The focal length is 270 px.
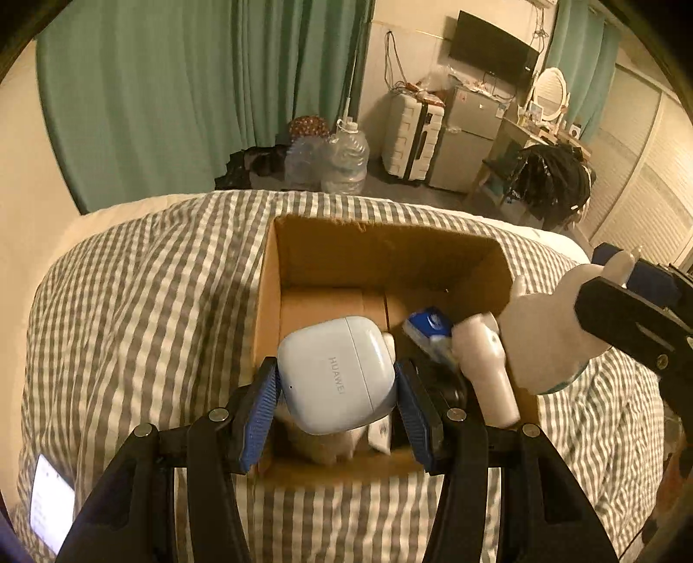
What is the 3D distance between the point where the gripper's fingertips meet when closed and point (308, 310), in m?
0.15

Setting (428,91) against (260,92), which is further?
(260,92)

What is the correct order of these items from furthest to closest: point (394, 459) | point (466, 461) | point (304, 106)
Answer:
point (304, 106) → point (394, 459) → point (466, 461)

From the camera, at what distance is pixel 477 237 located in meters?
0.22

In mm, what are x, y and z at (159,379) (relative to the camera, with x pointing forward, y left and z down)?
(173, 142, 67)

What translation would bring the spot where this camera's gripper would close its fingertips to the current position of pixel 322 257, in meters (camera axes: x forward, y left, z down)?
(0.113, 0.012, -0.070)

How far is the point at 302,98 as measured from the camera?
5.343 feet

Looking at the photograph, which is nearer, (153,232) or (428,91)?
(153,232)

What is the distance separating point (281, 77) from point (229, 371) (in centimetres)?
209.4

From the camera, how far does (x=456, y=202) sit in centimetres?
167.9

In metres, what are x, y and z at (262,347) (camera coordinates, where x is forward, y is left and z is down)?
(0.164, 0.047, 0.033)

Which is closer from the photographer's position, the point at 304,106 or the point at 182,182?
the point at 182,182

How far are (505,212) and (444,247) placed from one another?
193.7cm

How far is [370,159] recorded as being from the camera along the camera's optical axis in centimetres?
188.9

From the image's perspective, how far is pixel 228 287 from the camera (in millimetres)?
267

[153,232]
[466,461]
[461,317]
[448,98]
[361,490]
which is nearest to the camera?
[466,461]

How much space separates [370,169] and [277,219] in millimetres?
1847

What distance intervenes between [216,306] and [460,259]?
0.25 metres

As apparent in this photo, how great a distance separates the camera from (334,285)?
290mm

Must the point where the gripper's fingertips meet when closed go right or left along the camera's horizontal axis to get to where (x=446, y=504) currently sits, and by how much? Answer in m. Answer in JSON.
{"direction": "right", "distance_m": 0.026}

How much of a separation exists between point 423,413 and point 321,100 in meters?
2.24

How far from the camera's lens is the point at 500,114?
4.011ft

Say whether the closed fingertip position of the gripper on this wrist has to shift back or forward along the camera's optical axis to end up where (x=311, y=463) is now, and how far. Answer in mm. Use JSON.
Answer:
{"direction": "forward", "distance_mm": 40}

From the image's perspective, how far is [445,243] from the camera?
0.23 m

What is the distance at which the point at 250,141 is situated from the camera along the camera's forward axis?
1.79 metres

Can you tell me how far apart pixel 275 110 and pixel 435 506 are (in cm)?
227.3

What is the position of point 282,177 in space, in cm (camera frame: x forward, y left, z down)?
(164.8, 36.2, -80.1)
